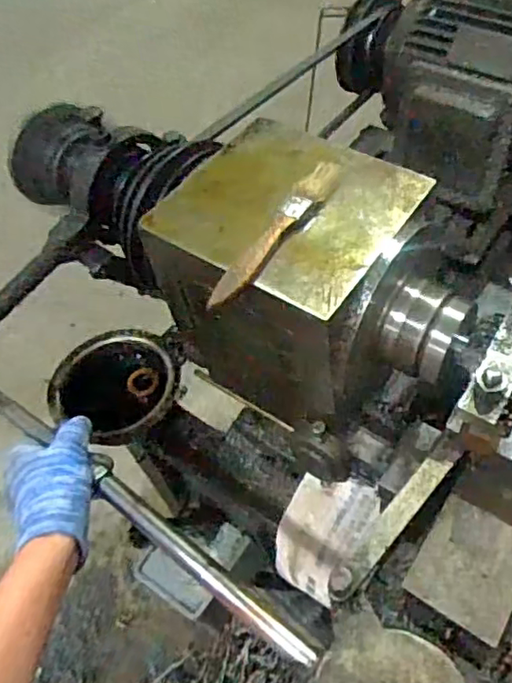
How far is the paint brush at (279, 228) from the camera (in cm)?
43.8
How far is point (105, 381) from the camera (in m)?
0.64
